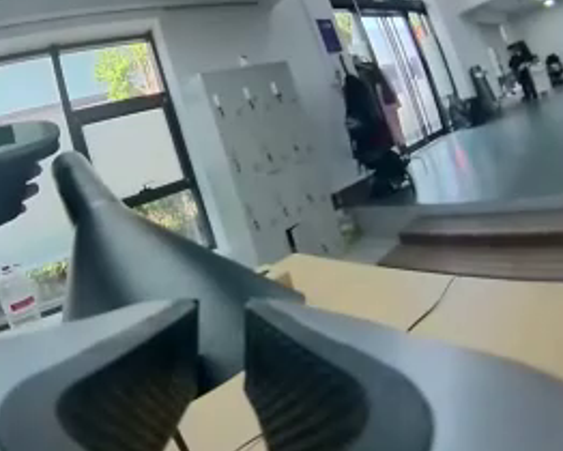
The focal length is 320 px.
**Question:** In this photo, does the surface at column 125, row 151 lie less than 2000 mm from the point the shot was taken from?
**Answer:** no

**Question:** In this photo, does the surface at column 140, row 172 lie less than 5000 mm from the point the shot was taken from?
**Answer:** yes

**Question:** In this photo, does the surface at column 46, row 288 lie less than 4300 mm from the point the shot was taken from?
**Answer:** yes

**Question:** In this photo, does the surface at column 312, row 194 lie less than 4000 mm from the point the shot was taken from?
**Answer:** yes

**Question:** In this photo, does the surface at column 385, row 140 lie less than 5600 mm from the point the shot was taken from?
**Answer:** yes

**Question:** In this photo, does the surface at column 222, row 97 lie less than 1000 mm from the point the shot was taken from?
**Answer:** no

